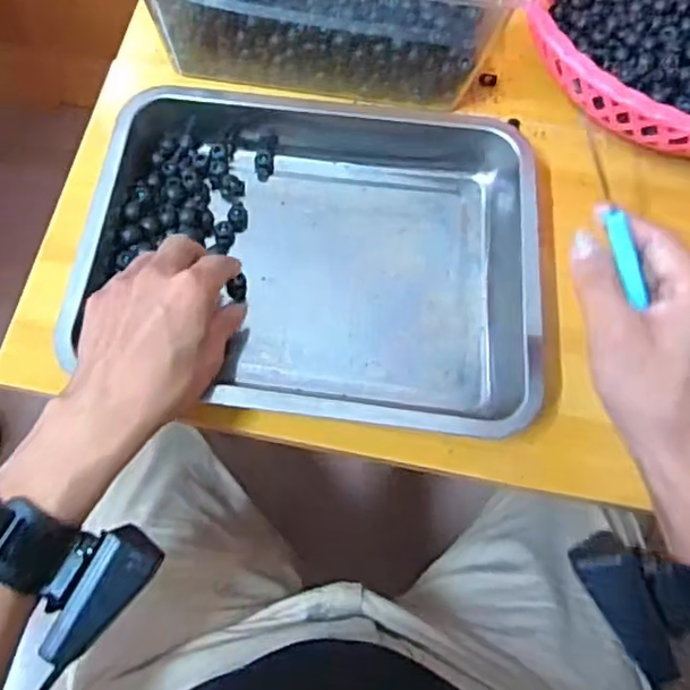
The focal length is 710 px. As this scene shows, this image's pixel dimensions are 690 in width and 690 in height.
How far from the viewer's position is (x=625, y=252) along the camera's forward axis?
0.38 m

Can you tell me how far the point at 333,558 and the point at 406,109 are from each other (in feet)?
1.89

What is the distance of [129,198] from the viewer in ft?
1.67

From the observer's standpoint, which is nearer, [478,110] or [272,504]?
[478,110]

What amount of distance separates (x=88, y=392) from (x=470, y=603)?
14.39 inches

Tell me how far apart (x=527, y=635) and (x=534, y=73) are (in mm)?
444

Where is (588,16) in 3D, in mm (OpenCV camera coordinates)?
(200, -272, 577)

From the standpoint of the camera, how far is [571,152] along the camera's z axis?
59.0 centimetres

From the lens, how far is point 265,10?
0.53 meters

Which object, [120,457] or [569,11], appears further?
[569,11]

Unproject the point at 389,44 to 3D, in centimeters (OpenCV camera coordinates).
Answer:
(3.4, -22.9, 52.1)

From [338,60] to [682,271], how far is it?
0.996 ft

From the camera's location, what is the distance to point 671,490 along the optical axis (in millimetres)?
380

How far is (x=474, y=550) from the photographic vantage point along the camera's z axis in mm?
651

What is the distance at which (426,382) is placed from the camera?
19.98 inches

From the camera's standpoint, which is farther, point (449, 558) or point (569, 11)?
point (449, 558)

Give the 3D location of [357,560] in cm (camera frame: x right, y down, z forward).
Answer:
(1.1, 25.8, 92.4)

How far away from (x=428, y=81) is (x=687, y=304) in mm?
286

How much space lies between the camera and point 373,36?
0.52m

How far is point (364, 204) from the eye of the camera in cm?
55.4

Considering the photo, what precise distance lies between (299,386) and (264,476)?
1.461ft

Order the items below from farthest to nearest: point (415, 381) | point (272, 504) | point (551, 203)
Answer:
point (272, 504), point (551, 203), point (415, 381)

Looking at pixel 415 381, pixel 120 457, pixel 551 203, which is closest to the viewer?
pixel 120 457
